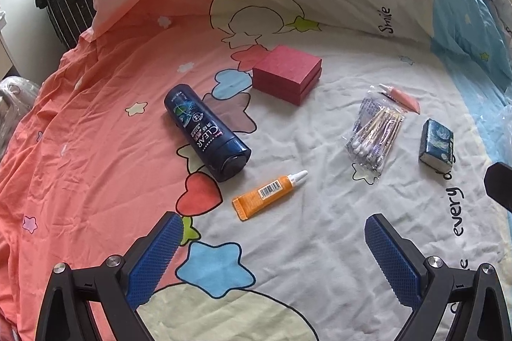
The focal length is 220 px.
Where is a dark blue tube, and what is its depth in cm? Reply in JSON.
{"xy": [220, 149], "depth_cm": 19.4}
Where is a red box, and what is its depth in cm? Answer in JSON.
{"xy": [288, 73], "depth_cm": 23.6}
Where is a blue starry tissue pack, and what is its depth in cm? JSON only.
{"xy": [437, 139], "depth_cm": 20.8}
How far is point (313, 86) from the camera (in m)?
0.26
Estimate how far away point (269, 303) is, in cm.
14.3
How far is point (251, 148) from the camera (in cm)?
21.4
